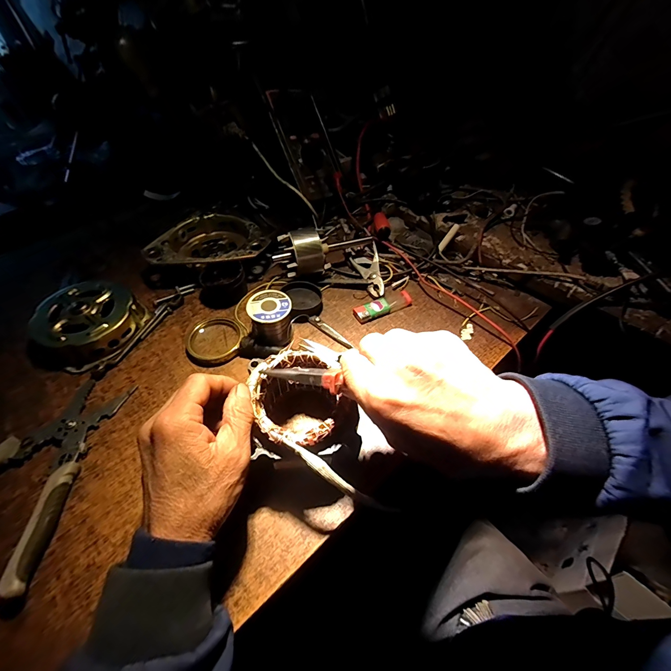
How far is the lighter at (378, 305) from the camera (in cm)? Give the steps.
Opposite edges: (354, 317), (410, 296)
Physical span ≈ 8.1 cm
Apparent span = sqrt((410 - 354)^2 + (317 - 296)^2) = 60 px
Focal length ≈ 330 px
Depth = focal length * physical span / apparent span = 330 * 8.1 / 60 = 44.5 cm
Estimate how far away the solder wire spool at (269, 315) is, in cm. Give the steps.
Opposite edges: (269, 289), (269, 346)
Physical span ≈ 7.0 cm
Apparent span = 346 - 289 = 57 px
Depth = focal length * physical span / apparent span = 330 * 7.0 / 57 = 40.5 cm
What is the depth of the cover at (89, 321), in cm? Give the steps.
Opposite edges: (29, 356), (133, 294)
Physical span ≈ 14.9 cm
Apparent span = sqrt((133 - 29)^2 + (356 - 294)^2) = 121 px
Depth = focal length * physical span / apparent span = 330 * 14.9 / 121 = 40.6 cm
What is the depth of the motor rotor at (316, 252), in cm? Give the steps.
Opposite edges: (271, 258), (373, 238)
Physical span ≈ 14.8 cm
Apparent span = sqrt((373 - 271)^2 + (258 - 238)^2) = 104 px
Depth = focal length * physical span / apparent span = 330 * 14.8 / 104 = 47.0 cm
